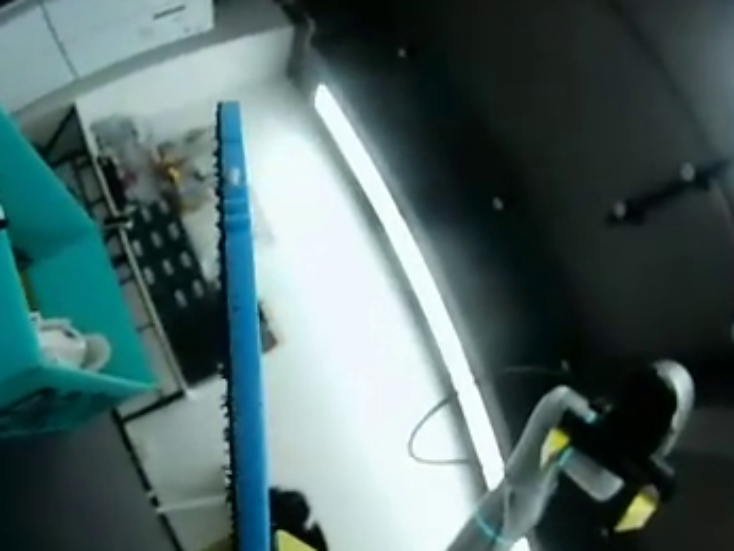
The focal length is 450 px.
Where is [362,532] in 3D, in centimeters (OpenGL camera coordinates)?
(4.1, -189.0, -296.8)

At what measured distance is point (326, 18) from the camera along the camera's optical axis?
3.511 m

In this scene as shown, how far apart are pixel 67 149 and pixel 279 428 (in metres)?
2.894

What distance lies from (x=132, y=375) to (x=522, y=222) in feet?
9.836

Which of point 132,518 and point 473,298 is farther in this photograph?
point 473,298

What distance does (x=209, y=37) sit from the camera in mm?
3013

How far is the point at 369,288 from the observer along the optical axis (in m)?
3.495

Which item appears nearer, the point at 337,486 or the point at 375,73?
the point at 337,486

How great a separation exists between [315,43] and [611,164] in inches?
98.65

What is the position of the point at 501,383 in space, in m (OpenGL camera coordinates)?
(1.038, -0.766, -3.244)

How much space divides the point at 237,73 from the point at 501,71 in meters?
2.136

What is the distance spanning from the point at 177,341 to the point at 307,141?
6.711ft

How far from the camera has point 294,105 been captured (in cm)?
381.2

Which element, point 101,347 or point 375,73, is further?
point 375,73

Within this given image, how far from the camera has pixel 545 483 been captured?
1.845ft

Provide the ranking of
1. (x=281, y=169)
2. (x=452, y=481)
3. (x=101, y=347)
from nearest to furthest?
(x=101, y=347) → (x=452, y=481) → (x=281, y=169)

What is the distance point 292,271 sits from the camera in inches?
131.18

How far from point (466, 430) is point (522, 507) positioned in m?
3.077

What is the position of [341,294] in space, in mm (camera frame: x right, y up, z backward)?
(-192, -145, -3404)

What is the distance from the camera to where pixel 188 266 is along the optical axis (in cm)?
273.6

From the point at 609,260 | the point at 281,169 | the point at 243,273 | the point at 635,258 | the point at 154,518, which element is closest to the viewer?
the point at 243,273

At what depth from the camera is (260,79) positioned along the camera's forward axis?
3.767m

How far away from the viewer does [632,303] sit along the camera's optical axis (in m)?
2.411
